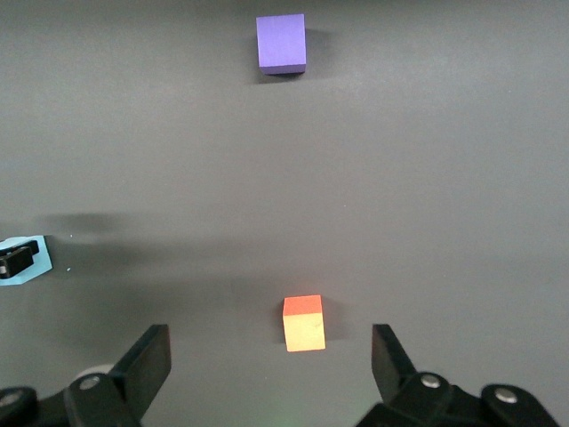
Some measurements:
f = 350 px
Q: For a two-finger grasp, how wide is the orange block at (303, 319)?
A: 2.4 inches
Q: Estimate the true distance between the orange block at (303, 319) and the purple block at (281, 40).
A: 15.5 inches
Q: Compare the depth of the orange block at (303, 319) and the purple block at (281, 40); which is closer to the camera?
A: The purple block
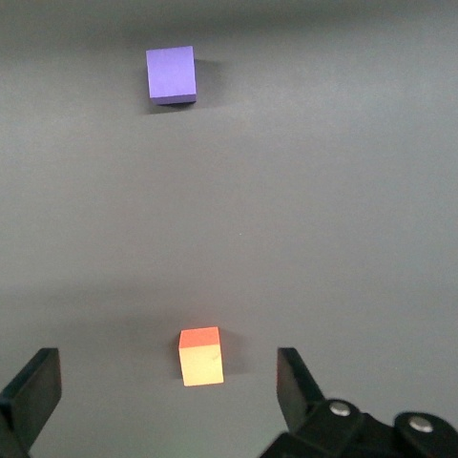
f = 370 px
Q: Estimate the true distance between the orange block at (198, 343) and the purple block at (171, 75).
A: 14.9 inches
